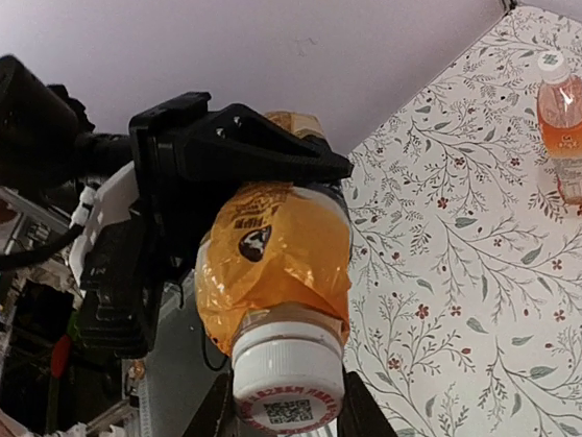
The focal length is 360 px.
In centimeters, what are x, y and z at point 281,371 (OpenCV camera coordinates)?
(-0.2, 3.6, 7.8)

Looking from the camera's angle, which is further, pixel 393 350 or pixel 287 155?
pixel 393 350

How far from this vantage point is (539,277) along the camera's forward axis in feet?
1.140

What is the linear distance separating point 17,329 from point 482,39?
12.487ft

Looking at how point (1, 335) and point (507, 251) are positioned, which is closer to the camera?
point (507, 251)

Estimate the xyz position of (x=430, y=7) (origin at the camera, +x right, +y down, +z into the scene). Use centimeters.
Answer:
(27.9, -41.4, 58.1)

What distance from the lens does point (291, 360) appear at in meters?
0.080

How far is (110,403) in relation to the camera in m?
2.192

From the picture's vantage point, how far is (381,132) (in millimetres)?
648

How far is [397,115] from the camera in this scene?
25.28 inches

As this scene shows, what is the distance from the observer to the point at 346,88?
0.645 metres

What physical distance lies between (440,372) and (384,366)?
0.255 ft

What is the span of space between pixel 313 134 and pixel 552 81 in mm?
252

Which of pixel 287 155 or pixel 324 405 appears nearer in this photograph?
pixel 324 405

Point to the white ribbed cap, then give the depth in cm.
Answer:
(288,369), 7.8 cm

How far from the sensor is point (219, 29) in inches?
20.39

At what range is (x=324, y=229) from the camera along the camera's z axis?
0.382ft

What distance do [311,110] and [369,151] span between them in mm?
136
